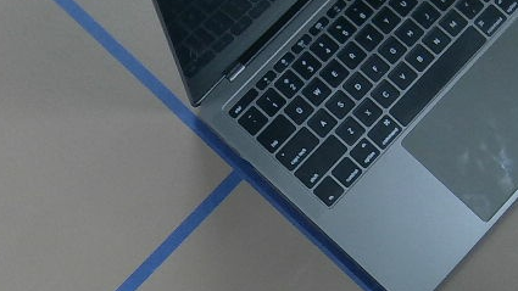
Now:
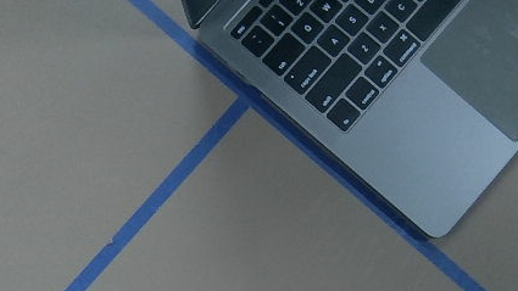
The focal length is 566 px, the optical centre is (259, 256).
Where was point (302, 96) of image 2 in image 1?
[292, 173]
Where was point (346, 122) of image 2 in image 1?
[331, 198]
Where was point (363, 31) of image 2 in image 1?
[350, 115]
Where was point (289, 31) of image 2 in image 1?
[282, 112]
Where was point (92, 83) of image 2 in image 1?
[99, 152]
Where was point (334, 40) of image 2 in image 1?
[323, 123]
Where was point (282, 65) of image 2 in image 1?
[274, 143]
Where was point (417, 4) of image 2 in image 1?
[400, 92]
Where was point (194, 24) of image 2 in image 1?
[195, 103]
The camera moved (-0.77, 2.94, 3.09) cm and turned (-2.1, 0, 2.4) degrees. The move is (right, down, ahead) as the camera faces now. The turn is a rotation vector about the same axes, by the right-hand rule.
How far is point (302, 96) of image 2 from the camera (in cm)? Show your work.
Match in image 1: (292, 173)
Lens distortion: small
With the camera's turn undone = (292, 173) rotated by (2.1, 0, -2.4) degrees = (288, 150)
Shift in y = 150 - 96 = 54 px
Pixels from centre = 150 - 256 = -106 px
Depth = (focal length * move down - pixels from centre * move ahead) / shift = (566 * 2.94 - (-106) * 3.09) / 54 = (1664.04 - (-327.54)) / 54 = 1991.58 / 54 = 36.9 cm
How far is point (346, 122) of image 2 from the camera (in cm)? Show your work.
Match in image 1: (331, 198)
Lens distortion: small
With the camera's turn undone = (331, 198) rotated by (2.1, 0, -2.4) degrees = (328, 174)
Shift in y = 174 - 122 = 52 px
Pixels from centre = 174 - 256 = -82 px
Depth = (focal length * move down - pixels from centre * move ahead) / shift = (566 * 2.94 - (-82) * 3.09) / 52 = (1664.04 - (-253.38)) / 52 = 1917.42 / 52 = 36.9 cm
